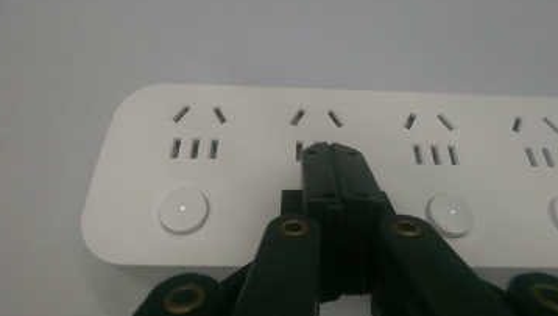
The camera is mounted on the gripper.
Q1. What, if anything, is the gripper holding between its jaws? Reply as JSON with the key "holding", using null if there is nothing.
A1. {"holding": null}

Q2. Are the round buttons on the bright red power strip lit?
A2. The power strip is white, not red, and its round buttons each show a small bright dot.

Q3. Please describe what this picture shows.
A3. A dark robot gripper with its jaws together is in front of a white power strip with several sockets and round buttons, on a plain pale grey surface.

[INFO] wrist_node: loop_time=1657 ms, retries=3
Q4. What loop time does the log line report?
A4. 1657 ms

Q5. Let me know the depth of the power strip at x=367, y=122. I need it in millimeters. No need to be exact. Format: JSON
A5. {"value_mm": 126}

